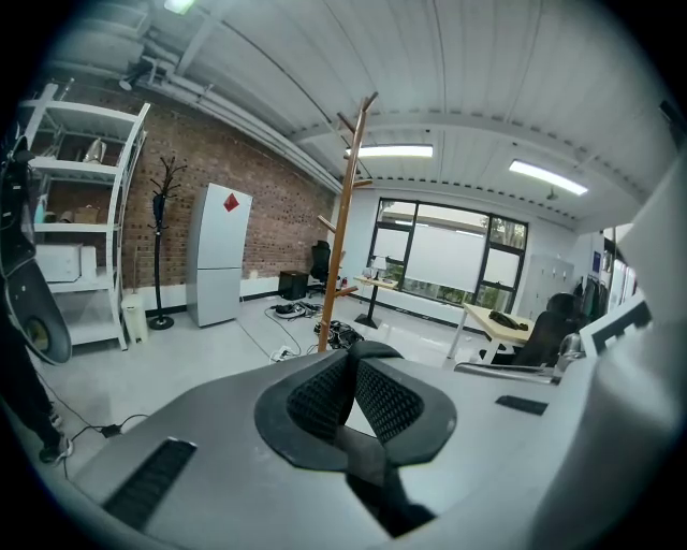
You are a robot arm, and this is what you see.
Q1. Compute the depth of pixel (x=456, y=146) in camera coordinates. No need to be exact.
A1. 5 feet

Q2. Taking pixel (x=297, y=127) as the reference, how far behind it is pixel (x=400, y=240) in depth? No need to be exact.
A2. 5 feet

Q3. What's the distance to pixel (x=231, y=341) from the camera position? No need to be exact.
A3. 4 feet

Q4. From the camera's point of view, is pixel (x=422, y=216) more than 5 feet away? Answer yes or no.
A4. Yes

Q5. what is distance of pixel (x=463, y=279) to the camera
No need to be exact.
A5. 10 feet

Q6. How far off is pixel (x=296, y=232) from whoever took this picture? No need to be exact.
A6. 10 feet

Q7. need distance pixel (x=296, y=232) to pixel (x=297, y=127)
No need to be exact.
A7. 6 feet

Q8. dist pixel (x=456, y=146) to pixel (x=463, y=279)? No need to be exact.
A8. 8 feet

